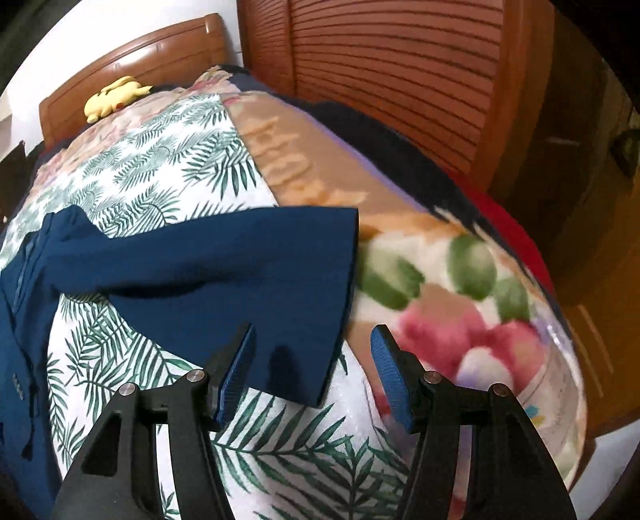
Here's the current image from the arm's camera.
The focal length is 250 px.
Of point (465, 349) and the floral blanket at (440, 280), which one is farther from the camera? Use a full sentence.

When the floral blanket at (440, 280) and point (465, 349) are compared by camera distance, the farther is the floral blanket at (440, 280).

Let me know the depth of point (216, 373). Use a full sentence.

The range from the camera to point (216, 373) is 7.9 centimeters.

Length of the straight line joining the floral blanket at (440, 280) and point (311, 91)? Use a full sentence.

The real-world distance between the floral blanket at (440, 280) and point (311, 91) is approximately 69.7 centimeters.

Give me the range from the camera to point (273, 247). Use a full sentence.

The range from the camera to point (273, 247) is 18.4 centimeters.

Between point (432, 329) and point (465, 349), how far is it? Use a full sentence.

In the real scene, point (465, 349) and point (432, 329) are separated by 2.8 centimeters, point to point.

Roughly how far is point (441, 383) from point (216, 373) in the actual scene? Use a full sentence.

The vector from point (441, 383) to point (216, 373) has a length of 8.0 centimeters.

Now find how far point (413, 214) is from point (273, 247). Use a full sentence.

The real-world distance between point (273, 247) and point (413, 214) is approximately 13.0 centimeters.

From where this photo was taken, how far away is point (413, 214)? Use a full sentence.

Relative to the camera, point (413, 214) sits at a depth of 21.1 centimeters.

